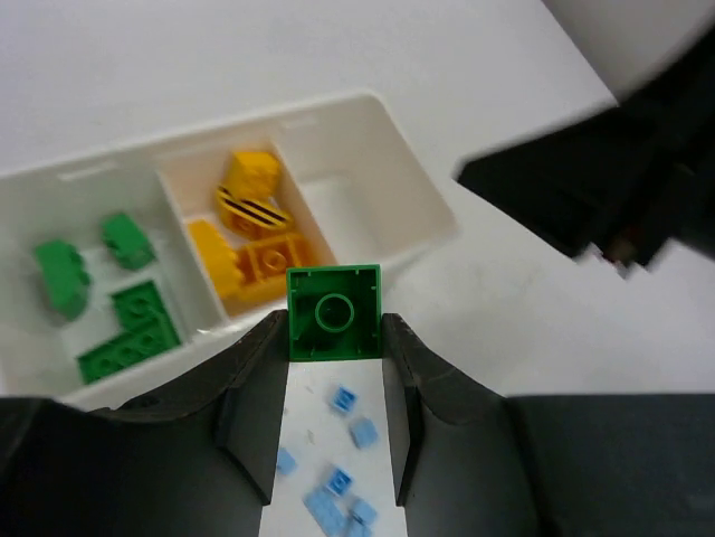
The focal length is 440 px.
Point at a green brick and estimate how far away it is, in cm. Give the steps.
Pixel: (333, 301)
Edge pixels: (333, 267), (336, 359)
Span in the image = √((336 − 333)² + (359 − 267)²) = 92 px
Actual span ≈ 3.3 cm
Distance from the camera = focal length × actual span ÷ span in the image = 440 × 3.3 ÷ 92 = 15.8 cm
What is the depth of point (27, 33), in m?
0.391
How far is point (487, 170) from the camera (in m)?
0.215
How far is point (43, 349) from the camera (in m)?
0.279
